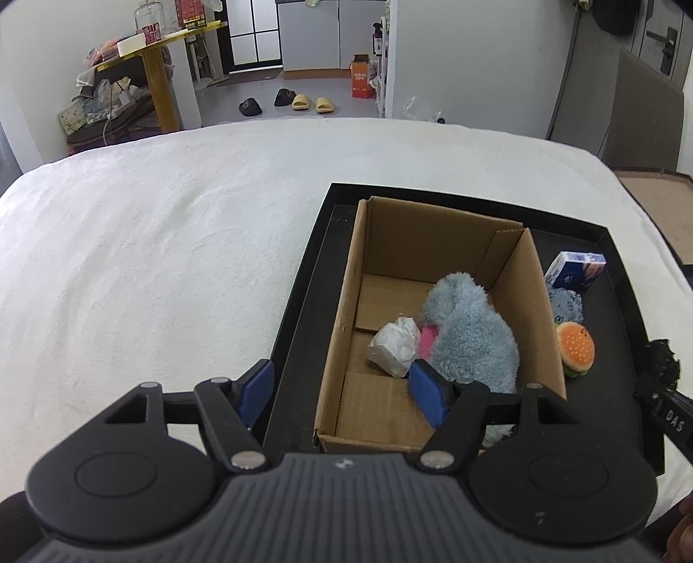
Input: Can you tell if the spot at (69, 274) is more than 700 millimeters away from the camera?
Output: no
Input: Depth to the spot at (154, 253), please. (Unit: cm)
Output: 35.4 centimeters or so.
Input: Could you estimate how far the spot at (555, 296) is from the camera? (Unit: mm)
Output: Estimated at 271 millimeters.
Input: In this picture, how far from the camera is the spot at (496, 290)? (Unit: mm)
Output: Roughly 273 millimeters.
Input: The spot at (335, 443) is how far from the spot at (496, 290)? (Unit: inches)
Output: About 8.3 inches apart.
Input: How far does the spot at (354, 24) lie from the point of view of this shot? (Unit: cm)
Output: Looks like 169.1 centimeters.
